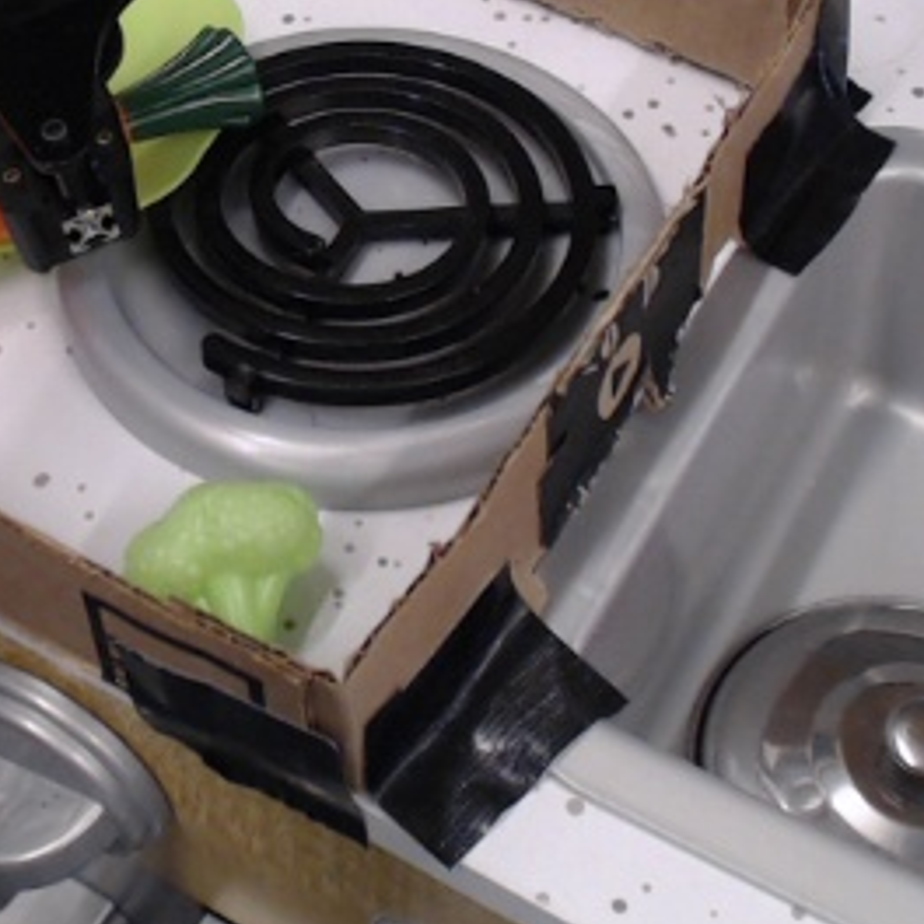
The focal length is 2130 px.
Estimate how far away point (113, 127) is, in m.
0.408
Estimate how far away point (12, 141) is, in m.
0.410
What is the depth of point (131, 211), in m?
0.438
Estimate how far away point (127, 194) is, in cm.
42.2
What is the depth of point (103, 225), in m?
0.401
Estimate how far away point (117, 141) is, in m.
0.410
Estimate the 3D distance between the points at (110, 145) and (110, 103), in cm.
0.9
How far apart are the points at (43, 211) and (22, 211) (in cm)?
0.5
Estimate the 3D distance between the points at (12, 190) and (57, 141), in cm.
2.3
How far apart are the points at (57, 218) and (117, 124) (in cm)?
2.4
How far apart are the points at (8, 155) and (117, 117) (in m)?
0.022
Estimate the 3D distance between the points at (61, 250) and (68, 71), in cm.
5.3
